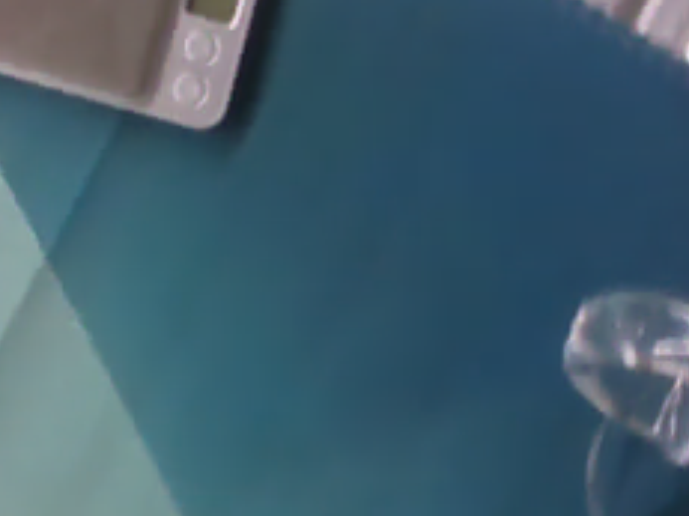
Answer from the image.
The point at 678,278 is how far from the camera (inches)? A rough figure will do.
Somewhere near 16 inches.
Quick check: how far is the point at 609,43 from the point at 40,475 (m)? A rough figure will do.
They're about 0.22 metres apart.
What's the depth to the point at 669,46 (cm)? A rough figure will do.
The point at 669,46 sits about 42 centimetres away.
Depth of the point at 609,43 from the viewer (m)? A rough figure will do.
0.42 metres.
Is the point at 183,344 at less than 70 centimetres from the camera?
yes
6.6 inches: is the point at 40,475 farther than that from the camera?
yes
